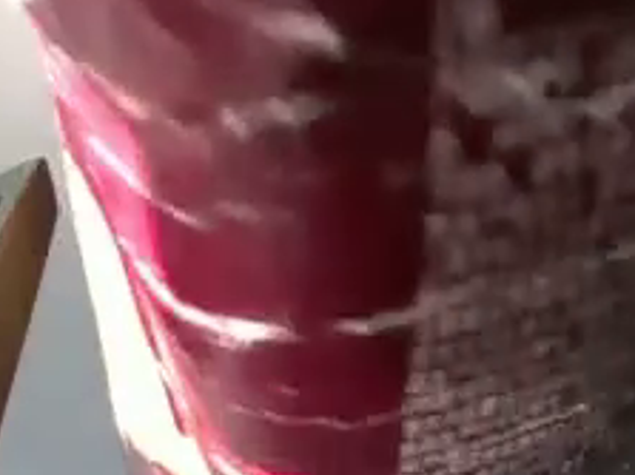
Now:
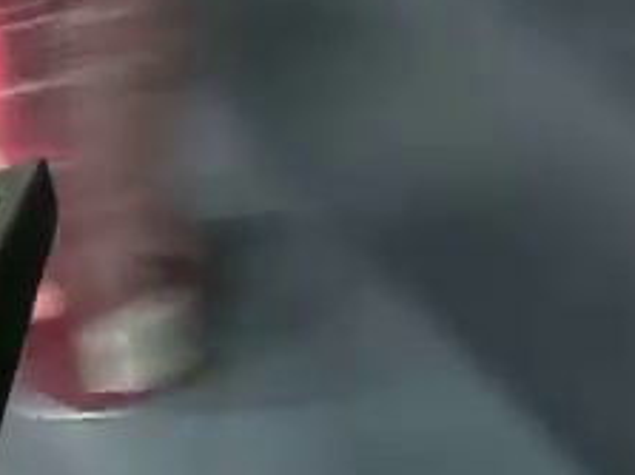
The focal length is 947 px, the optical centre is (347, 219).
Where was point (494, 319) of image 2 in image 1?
out of view
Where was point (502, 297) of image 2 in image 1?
out of view
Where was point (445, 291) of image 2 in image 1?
out of view
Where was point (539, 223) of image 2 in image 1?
out of view
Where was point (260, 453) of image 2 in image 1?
out of view
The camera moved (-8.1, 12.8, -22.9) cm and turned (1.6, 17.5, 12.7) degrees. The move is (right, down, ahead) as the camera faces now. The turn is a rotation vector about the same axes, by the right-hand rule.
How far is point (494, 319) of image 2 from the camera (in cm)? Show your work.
Same point in image 1: out of view, so can't triangulate
Estimated depth ≈ 33.3 cm
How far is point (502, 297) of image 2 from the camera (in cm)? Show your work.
Same point in image 1: out of view, so can't triangulate
Estimated depth ≈ 34.0 cm
